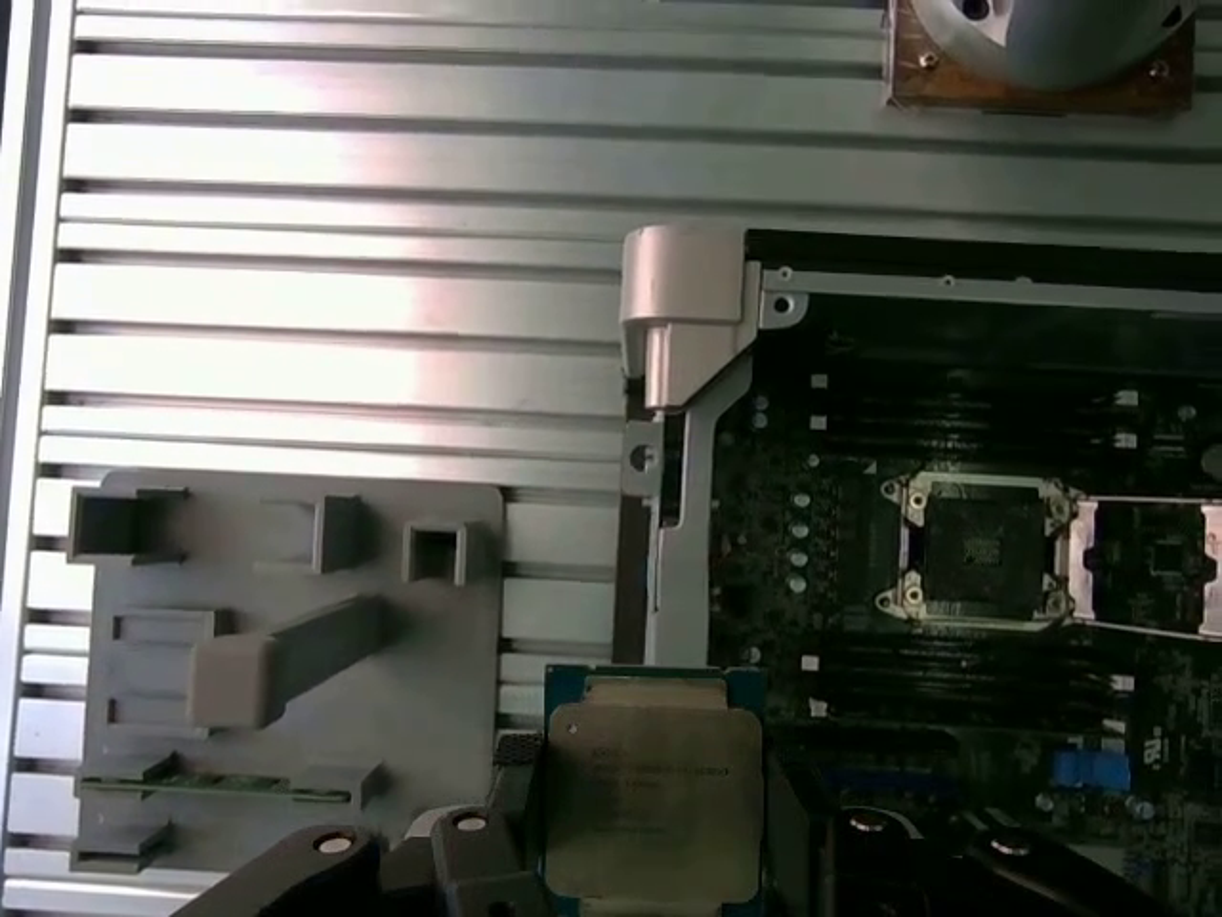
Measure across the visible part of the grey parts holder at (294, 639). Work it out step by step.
Real size ≈ 21.6 cm
Opposite edges: (90, 671), (495, 671)
Apparent size = 495 - 90 = 405 px
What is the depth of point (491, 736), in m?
0.393
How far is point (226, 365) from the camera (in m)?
0.414
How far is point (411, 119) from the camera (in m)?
0.418
